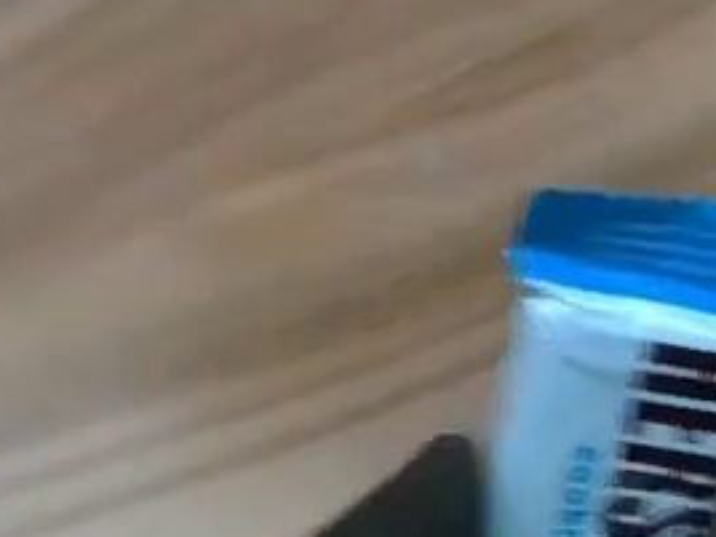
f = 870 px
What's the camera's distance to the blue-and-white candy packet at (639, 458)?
8.6 cm, roughly.
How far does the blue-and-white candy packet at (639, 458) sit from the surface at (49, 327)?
Roughly 7.4 cm.
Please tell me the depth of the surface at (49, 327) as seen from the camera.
Somewhere near 11.6 cm.
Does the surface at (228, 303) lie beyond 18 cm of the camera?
no
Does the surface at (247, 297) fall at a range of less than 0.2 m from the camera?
yes
